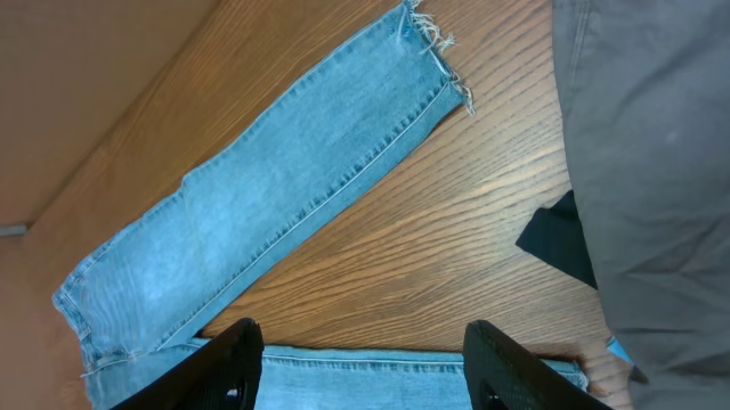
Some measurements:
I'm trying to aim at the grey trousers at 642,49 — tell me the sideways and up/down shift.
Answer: 20.1 cm to the right, 6.3 cm up
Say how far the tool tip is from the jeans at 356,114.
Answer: 33.4 cm
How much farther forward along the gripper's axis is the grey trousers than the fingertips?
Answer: 21.6 cm
